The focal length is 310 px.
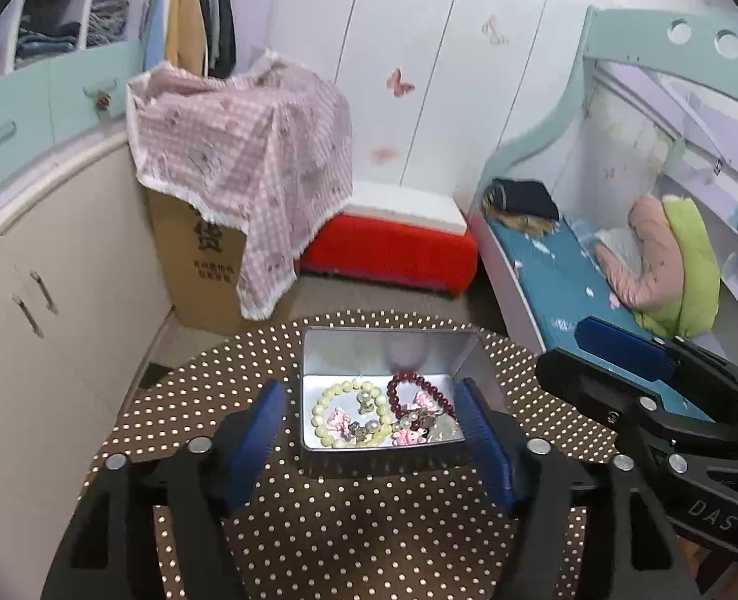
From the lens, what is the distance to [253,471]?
7.6 cm

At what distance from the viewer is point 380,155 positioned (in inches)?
54.38

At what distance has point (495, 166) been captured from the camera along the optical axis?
4.412 ft

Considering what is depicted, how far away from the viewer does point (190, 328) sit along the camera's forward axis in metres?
1.11

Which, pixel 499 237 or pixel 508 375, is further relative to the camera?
pixel 499 237

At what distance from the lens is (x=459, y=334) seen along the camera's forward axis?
25.1 cm

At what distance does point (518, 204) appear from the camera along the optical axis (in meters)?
1.22

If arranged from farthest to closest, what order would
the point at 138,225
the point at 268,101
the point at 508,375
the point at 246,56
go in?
the point at 246,56, the point at 138,225, the point at 268,101, the point at 508,375

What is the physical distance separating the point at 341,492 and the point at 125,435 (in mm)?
189

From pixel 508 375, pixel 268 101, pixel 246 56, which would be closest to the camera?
pixel 508 375

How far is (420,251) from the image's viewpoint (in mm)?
1312

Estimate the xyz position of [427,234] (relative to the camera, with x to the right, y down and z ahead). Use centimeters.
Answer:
(24.1, -26.7, 126.1)

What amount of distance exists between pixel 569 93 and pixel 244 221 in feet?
4.99

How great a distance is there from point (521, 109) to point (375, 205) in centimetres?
85.7

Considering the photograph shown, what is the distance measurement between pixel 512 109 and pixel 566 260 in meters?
0.74

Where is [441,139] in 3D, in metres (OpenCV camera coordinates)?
(0.339, -0.751, 1.309)

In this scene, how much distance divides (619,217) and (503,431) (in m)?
2.08

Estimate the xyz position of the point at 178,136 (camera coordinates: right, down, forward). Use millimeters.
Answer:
(-487, -418, 614)

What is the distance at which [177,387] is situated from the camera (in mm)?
235

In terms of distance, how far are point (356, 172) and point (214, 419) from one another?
1.41m

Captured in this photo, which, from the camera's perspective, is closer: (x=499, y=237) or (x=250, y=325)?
(x=250, y=325)

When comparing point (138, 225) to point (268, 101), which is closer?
point (268, 101)

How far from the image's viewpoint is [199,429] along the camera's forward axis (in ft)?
0.70
